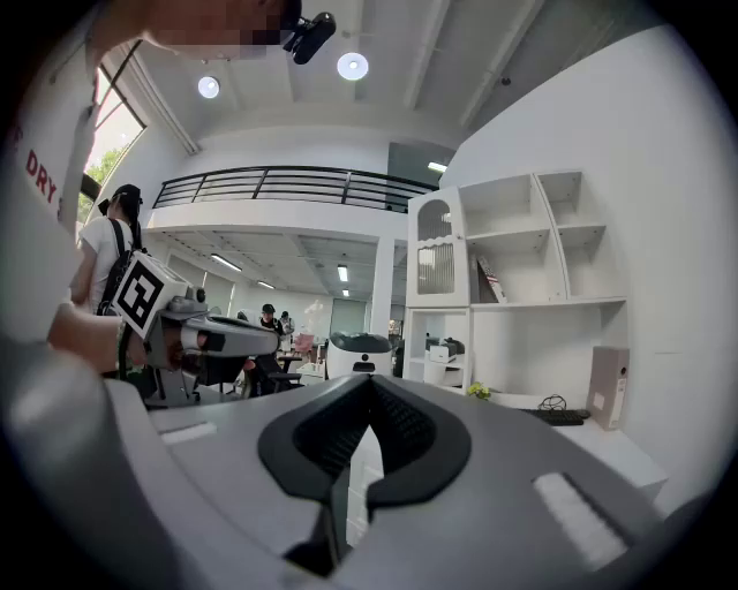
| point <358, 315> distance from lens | 17.6 ft. |
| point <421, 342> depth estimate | 3.0 ft. |
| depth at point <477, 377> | 4.5 ft. |
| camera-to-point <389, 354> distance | 4.4 ft. |
